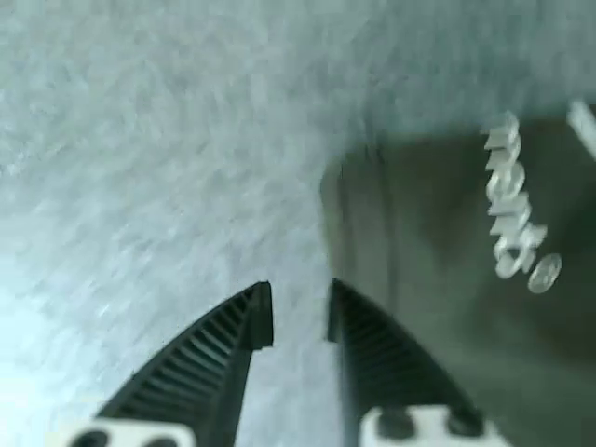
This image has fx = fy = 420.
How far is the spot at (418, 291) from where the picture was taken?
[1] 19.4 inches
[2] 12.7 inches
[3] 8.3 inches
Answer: 3
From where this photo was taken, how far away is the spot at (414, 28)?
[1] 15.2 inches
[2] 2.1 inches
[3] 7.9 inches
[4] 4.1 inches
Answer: 3
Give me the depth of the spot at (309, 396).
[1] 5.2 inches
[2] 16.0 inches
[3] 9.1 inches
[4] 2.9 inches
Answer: 3
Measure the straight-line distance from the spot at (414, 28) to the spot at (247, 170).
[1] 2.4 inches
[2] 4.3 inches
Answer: 2
